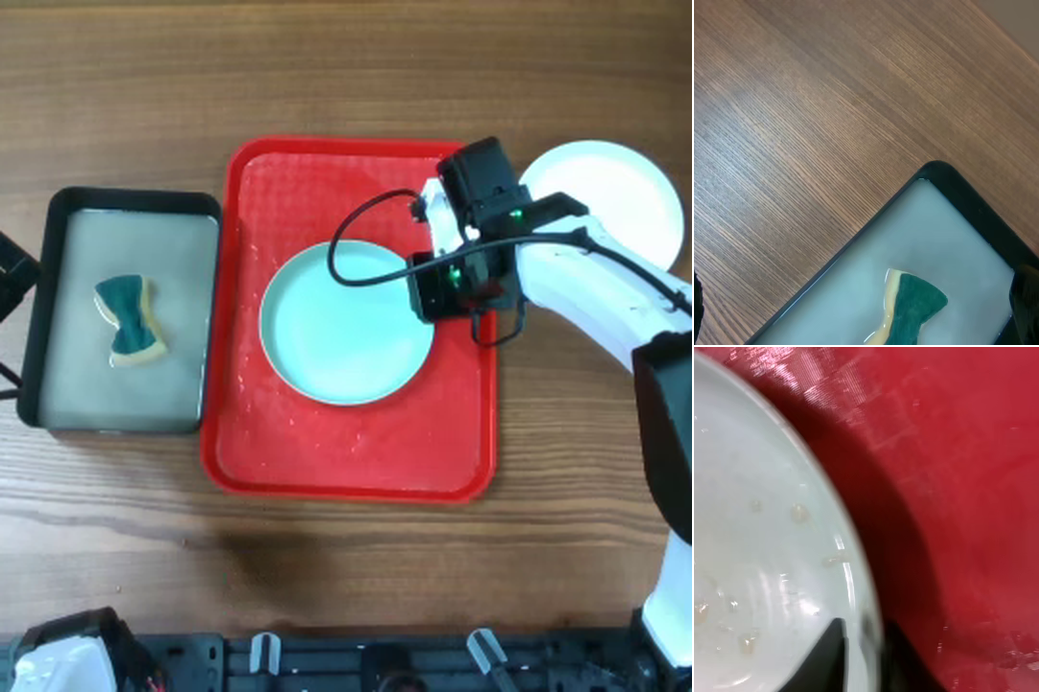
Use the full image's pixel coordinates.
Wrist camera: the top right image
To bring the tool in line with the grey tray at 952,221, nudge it right.
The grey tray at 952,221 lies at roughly 33.8 cm from the camera.
